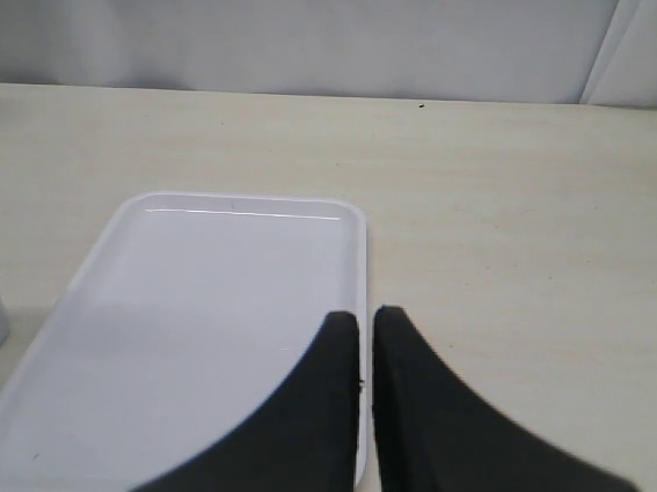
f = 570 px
viewer distance to the spot at pixel [442, 188] ... 519mm
measured depth of the spot at pixel [234, 213] ... 475mm
the spot at pixel [217, 435] depth (from camera) ... 314mm
the spot at pixel [518, 59] camera depth ... 629mm
the spot at pixel [220, 178] camera range ... 525mm
the spot at pixel [563, 171] depth value ... 546mm
